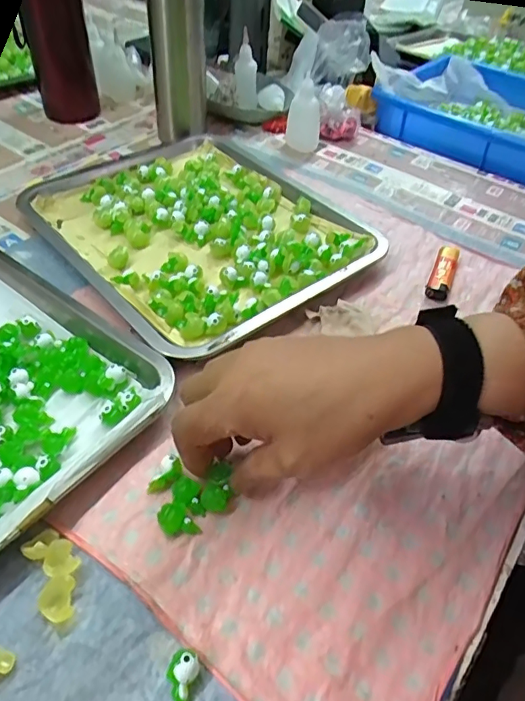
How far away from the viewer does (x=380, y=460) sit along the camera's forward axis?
14.38 inches

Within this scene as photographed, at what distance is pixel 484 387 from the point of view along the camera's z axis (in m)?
0.272

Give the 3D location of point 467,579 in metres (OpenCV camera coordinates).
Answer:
(0.125, 0.139, 0.319)

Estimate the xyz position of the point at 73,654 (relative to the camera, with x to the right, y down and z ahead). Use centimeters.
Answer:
(-9.8, 15.8, 27.2)

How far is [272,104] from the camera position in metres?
0.714

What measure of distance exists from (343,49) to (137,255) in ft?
1.382

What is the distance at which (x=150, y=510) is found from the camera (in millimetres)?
328

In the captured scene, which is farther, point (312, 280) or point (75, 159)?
point (75, 159)

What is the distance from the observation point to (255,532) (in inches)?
12.96

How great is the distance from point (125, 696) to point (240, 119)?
654 mm

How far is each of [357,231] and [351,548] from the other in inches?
12.49

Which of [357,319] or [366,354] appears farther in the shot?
[357,319]

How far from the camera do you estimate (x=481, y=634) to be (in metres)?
0.300

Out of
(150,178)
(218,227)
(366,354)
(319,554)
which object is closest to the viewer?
(366,354)

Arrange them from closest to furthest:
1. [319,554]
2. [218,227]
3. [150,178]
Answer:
[319,554]
[218,227]
[150,178]

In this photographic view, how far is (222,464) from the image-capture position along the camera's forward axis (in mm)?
346

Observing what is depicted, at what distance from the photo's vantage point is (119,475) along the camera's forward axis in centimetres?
34.1

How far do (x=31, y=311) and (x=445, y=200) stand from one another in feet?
1.467

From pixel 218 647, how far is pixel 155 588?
0.047 m

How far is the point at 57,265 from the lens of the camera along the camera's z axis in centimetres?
48.5

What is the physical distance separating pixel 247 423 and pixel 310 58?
0.635m

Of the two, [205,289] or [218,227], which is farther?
[218,227]

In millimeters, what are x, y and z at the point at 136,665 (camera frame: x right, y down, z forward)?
(-65, 163, 271)
